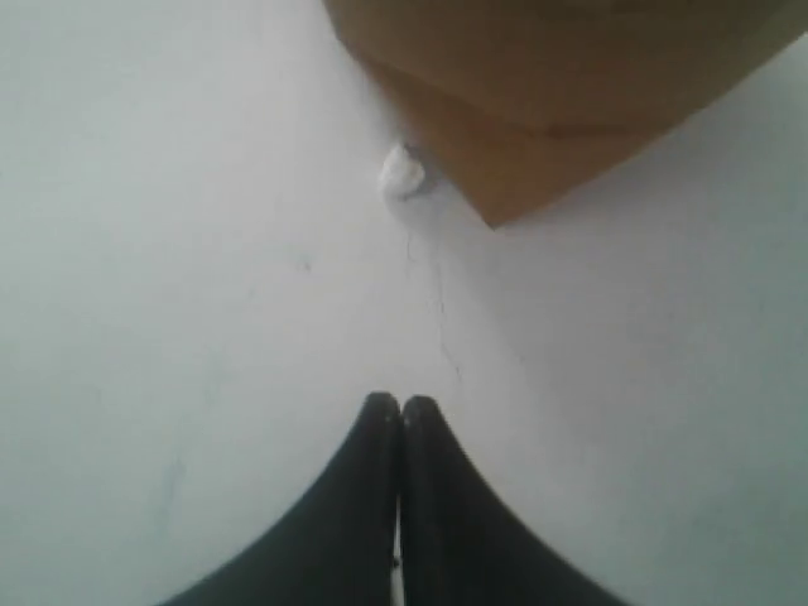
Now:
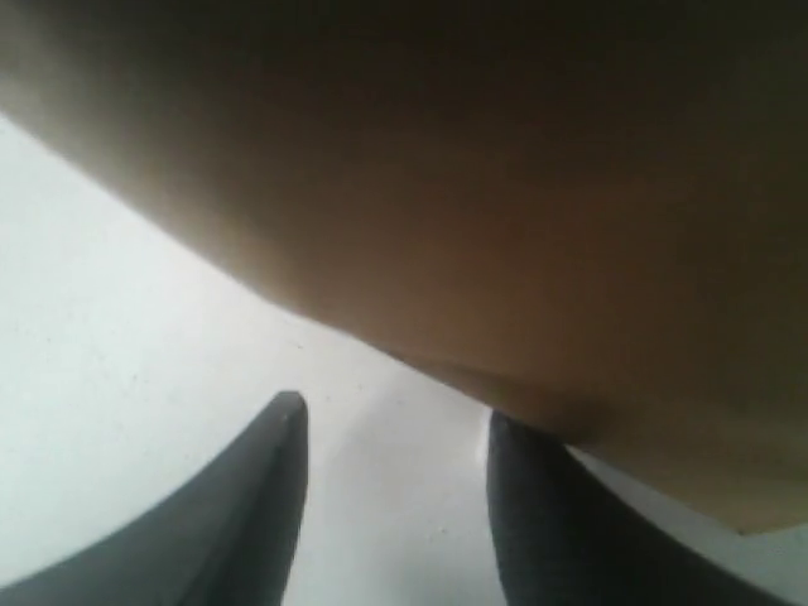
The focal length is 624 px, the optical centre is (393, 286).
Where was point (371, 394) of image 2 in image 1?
[332, 147]
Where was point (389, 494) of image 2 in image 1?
[331, 193]
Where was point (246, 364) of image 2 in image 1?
[273, 119]
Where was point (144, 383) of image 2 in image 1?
[218, 116]
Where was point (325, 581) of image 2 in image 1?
[292, 223]
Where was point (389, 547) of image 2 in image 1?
[325, 215]
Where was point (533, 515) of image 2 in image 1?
on the gripper
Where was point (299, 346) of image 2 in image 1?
[301, 118]
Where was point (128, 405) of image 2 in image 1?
[208, 124]
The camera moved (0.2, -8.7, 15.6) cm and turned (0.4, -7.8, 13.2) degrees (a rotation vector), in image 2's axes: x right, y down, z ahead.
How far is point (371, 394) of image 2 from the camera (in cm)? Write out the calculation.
Same point in image 1: (332, 147)
Lens distortion: small
With the camera's turn undone = (332, 147) rotated by (-0.4, 7.8, -13.2) degrees = (387, 160)
Parallax in y = 160 - 394 = -234 px
Pixels from centre = 160 - 286 = -126 px
Depth = (focal length · move down - pixels from centre · move ahead) / parallax = (624 · (-8.7) - (-126) · 15.6) / (-234) = (-5428.8 - (-1965.6)) / (-234) = -3463.2 / (-234) = 14.8 cm
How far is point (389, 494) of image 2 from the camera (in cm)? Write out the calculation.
Same point in image 1: (331, 193)
Lens distortion: small
With the camera's turn undone = (331, 193) rotated by (-0.4, 7.8, -13.2) degrees = (396, 205)
Parallax in y = 205 - 494 = -289 px
Pixels from centre = 205 - 286 = -81 px
Depth = (focal length · move down - pixels from centre · move ahead) / parallax = (624 · (-8.7) - (-81) · 15.6) / (-289) = (-5428.8 - (-1263.6)) / (-289) = -4165.2 / (-289) = 14.4 cm
